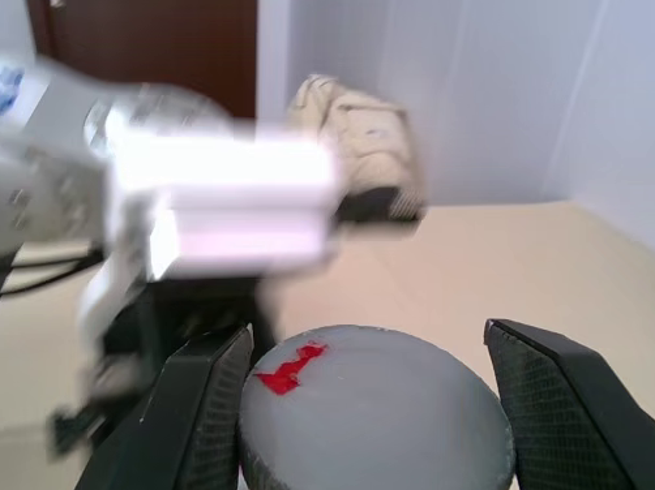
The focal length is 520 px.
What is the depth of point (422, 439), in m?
0.09
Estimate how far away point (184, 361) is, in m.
0.08
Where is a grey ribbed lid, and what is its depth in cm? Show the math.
Pixel: (377, 452)
Edge pixels: (240, 433), (513, 458)
Size in pixels = √((513 − 240)² + (458 − 433)²) = 274 px
Actual size ≈ 4.5 cm
Depth = focal length × actual size / size in pixels = 520 × 4.5 / 274 = 8.5 cm
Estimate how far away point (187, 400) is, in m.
0.07
